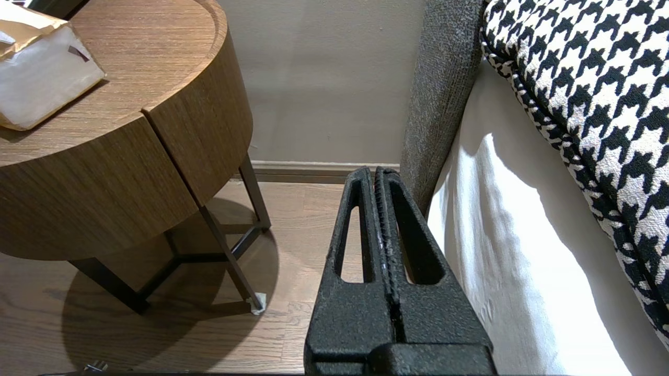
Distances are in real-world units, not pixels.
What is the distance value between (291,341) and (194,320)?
0.22 metres

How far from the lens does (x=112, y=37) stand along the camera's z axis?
42.2 centimetres

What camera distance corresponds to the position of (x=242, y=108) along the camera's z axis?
44.9cm

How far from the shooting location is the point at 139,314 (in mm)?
732

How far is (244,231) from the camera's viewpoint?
877 millimetres

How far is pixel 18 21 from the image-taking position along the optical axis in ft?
1.03

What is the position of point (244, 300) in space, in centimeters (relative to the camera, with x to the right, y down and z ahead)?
(-20.1, 24.0, 75.2)

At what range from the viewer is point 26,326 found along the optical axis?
72.8 centimetres

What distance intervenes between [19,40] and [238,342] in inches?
23.66

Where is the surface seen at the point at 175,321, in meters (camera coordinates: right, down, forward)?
(-0.346, 0.281, 0.730)

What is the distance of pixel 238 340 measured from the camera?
0.70m

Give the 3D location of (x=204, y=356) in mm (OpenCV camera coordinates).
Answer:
(-264, 331, 678)

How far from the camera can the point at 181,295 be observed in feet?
2.52

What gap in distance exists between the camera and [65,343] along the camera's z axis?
2.302ft
